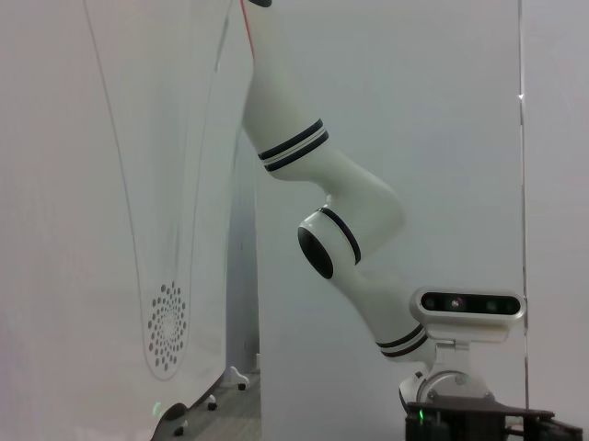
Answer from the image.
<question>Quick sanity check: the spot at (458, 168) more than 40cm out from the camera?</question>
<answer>Yep.</answer>
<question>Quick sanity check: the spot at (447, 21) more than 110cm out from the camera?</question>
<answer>Nope.</answer>
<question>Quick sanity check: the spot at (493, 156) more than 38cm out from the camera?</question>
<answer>Yep.</answer>
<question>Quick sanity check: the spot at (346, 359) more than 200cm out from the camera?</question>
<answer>Nope.</answer>
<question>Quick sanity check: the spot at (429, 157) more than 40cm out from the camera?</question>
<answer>Yep.</answer>
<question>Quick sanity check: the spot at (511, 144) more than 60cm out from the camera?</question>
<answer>Yep.</answer>
